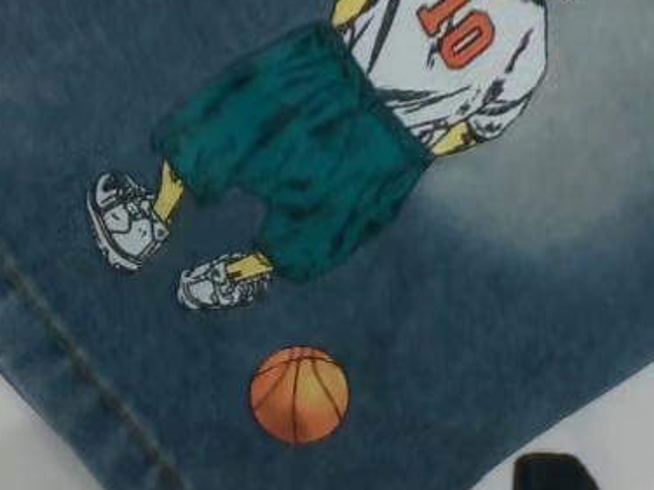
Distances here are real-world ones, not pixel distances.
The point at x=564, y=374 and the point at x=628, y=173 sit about 64 millimetres from each other.
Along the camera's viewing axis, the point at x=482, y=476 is 321 millimetres out.
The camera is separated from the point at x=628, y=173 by 325 millimetres.
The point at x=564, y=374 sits 325 millimetres from the camera.
